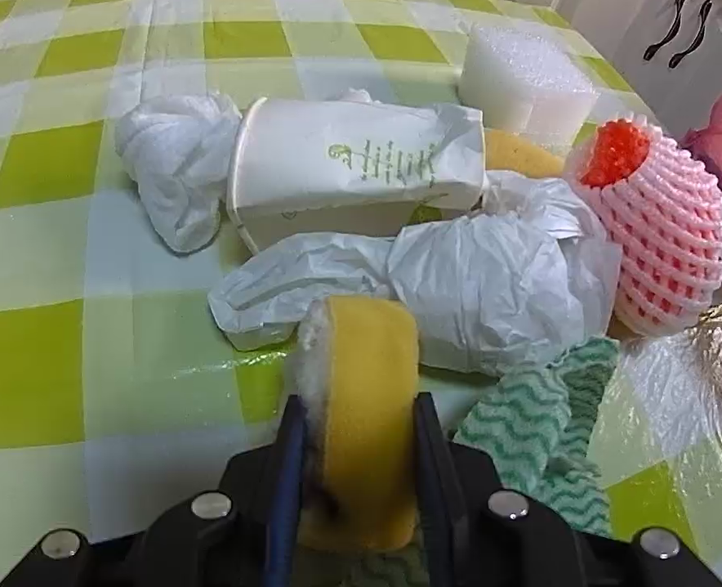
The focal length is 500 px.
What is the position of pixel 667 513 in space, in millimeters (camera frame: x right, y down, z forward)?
(131, 94, 172)

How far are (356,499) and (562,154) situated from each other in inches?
10.38

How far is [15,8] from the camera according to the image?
0.297 metres

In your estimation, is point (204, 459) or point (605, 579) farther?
point (204, 459)

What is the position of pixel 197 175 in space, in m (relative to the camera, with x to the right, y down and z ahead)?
(-0.060, -0.043, 0.174)

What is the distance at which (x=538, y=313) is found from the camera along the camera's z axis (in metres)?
0.147

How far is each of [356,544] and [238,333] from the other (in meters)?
0.087

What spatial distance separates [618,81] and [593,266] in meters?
0.336

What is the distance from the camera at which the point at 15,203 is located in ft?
0.633

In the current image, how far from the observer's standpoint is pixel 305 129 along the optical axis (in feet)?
0.541

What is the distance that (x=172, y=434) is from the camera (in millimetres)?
156

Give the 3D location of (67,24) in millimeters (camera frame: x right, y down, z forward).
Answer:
(-216, -197, 287)

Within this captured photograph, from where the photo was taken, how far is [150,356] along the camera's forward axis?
169 millimetres

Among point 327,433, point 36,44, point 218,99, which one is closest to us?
point 327,433

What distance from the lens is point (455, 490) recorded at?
0.081 metres

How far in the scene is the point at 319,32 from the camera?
32.3 cm

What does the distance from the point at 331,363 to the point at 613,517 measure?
140 millimetres

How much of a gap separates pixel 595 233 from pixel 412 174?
0.075 m

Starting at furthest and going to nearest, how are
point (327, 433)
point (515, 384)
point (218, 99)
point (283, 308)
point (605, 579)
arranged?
1. point (218, 99)
2. point (283, 308)
3. point (515, 384)
4. point (327, 433)
5. point (605, 579)

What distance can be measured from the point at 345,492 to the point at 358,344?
0.035 m

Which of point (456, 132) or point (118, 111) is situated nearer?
point (456, 132)

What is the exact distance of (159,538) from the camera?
67 millimetres

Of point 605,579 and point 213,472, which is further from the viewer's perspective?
point 213,472
